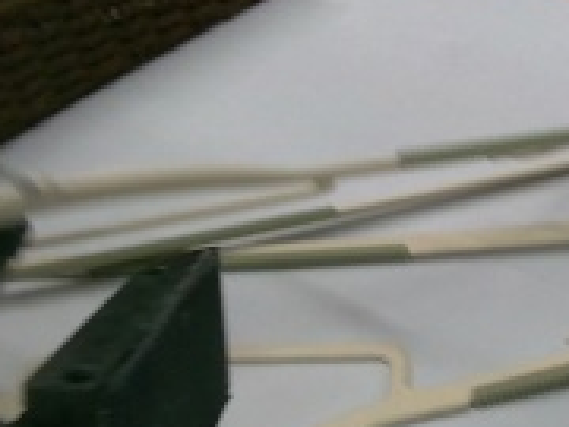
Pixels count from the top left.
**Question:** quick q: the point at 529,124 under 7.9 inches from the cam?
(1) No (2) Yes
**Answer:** (1) No

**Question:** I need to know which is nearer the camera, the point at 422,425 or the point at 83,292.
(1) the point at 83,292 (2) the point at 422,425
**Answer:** (2) the point at 422,425

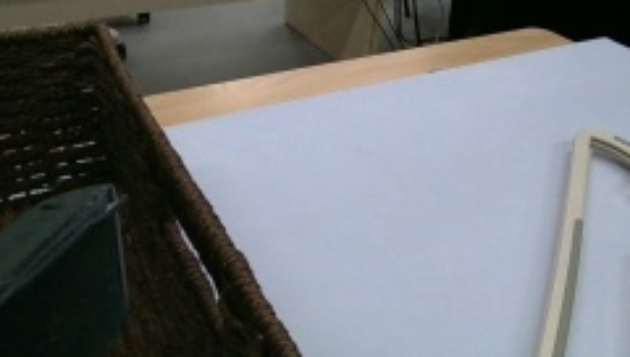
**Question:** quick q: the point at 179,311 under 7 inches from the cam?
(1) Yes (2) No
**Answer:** (2) No

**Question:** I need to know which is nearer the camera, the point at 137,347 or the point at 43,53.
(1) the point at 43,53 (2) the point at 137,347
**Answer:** (2) the point at 137,347

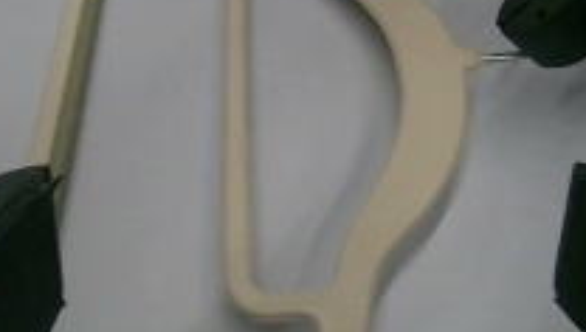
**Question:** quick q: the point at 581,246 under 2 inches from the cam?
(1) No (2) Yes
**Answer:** (1) No

